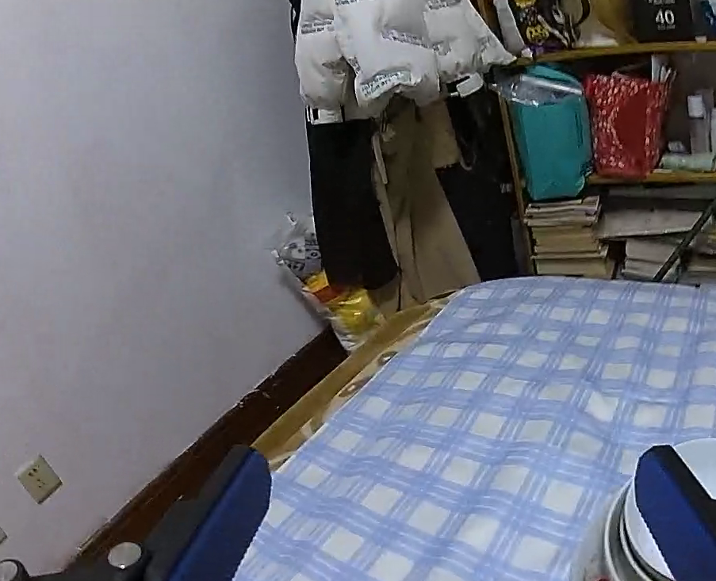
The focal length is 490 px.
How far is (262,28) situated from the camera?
1.267m

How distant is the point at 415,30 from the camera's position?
0.895 m

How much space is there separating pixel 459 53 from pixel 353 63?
263 mm

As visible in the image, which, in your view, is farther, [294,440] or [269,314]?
[269,314]

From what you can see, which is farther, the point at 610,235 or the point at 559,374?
the point at 610,235

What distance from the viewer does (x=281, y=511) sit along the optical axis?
43.8cm

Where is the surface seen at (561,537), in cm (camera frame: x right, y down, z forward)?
(14.8, 18.8, 31.3)

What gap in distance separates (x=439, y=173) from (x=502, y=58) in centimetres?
34.4

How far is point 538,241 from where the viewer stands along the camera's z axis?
47.74 inches

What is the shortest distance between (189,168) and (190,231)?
16.0cm

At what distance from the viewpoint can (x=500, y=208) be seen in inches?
51.22

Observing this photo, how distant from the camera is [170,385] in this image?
45.76 inches

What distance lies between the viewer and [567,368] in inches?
19.05

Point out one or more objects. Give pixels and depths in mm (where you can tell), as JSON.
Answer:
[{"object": "cloth", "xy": [541, 403], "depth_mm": 446}, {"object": "cluttered wooden shelf", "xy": [644, 118], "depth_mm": 937}, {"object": "pale wall", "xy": [25, 158]}]

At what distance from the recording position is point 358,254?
4.091 ft

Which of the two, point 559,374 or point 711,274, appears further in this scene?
point 711,274

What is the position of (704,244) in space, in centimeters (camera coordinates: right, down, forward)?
(84.4, -12.7, 98.5)

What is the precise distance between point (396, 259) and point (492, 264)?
27.8cm
